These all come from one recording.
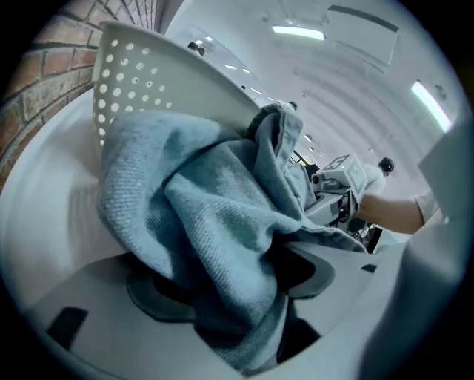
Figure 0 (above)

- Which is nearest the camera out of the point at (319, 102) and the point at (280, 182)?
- the point at (280, 182)
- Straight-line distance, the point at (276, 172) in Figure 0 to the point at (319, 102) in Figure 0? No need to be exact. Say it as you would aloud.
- five thousand five hundred fourteen millimetres
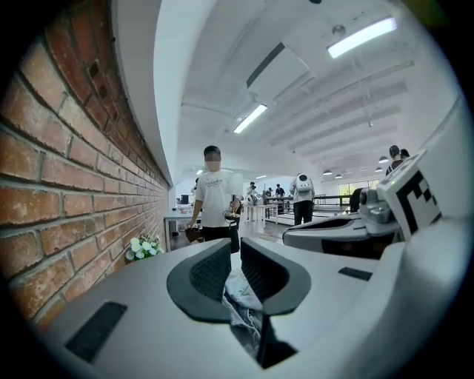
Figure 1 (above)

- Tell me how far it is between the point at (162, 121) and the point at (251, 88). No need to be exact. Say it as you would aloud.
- one thousand six hundred eighty-five millimetres
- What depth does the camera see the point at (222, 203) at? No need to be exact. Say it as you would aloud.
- one thousand ninety-two millimetres
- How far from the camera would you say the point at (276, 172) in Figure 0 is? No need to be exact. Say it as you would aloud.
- ninety-eight millimetres
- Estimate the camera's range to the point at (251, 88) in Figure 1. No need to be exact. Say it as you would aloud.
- one thousand four hundred forty-four millimetres
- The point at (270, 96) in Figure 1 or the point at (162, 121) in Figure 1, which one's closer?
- the point at (162, 121) in Figure 1
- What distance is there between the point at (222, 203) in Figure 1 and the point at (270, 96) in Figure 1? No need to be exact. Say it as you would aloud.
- one thousand nine hundred fifty-four millimetres
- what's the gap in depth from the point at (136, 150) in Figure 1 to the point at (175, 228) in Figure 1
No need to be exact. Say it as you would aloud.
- two thousand one hundred eighty-two millimetres
